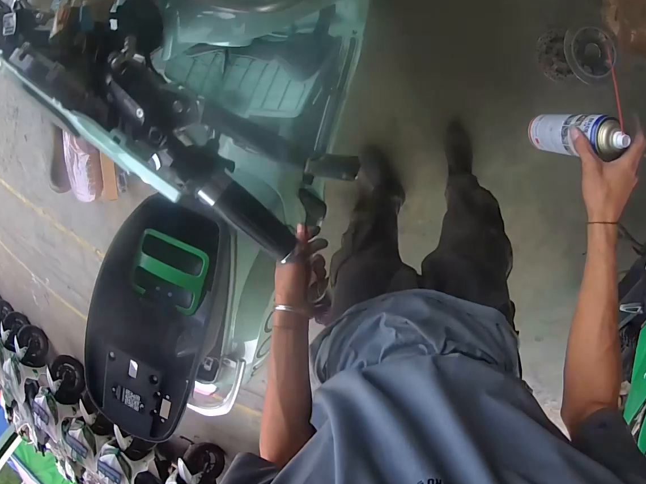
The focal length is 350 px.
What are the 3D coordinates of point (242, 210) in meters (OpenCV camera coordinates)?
(-0.077, -0.029, 0.327)

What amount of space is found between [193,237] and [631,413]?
1.343 m

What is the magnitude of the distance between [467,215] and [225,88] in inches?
23.61

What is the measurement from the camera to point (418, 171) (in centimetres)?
123.6

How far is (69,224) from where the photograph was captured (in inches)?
77.65

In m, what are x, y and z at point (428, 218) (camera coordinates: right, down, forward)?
(0.418, -0.092, 1.343)

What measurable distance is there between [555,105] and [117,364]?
5.059ft

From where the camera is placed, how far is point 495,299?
495mm

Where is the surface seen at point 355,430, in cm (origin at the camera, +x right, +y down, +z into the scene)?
(2.4, 17.8, 29.3)

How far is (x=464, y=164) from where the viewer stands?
1.169 meters

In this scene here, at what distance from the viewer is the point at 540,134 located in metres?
0.466

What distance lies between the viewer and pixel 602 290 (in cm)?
31.9

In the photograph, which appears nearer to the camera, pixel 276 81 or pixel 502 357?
pixel 502 357

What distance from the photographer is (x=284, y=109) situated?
640mm

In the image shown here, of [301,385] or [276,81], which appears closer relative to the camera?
[301,385]

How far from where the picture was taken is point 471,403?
291 mm

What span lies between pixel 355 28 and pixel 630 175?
68.5 cm

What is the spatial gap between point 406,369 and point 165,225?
0.552m

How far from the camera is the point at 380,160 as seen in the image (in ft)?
4.104

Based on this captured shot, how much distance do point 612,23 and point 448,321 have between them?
133.3cm
